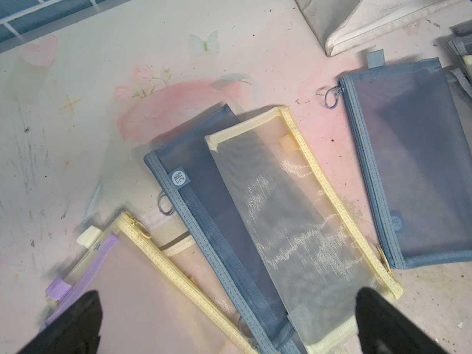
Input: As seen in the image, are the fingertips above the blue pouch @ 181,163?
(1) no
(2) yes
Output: (1) no
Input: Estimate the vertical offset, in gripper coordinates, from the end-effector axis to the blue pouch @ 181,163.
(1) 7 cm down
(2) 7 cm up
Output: (1) 7 cm down
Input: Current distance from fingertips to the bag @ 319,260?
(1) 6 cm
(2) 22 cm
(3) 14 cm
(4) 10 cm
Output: (2) 22 cm
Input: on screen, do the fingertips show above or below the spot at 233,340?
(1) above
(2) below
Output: (1) above
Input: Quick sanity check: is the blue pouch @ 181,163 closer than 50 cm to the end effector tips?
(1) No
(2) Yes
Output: (2) Yes
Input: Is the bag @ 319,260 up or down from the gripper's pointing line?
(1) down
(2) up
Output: (1) down
